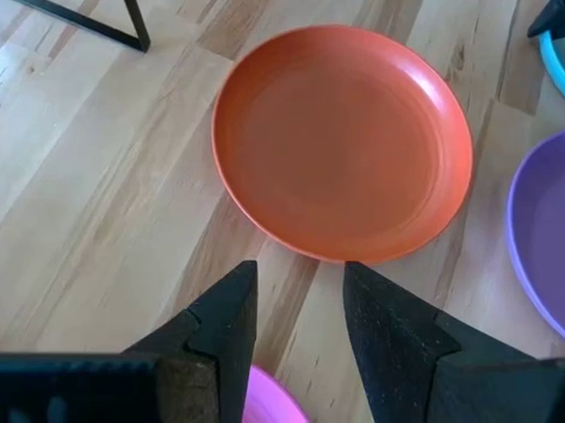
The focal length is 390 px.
Prompt: the depth at the orange plate?
Response: About 12.4 inches.

Prompt: Can you estimate how wide the orange plate actually is?
Response: About 7.8 inches.

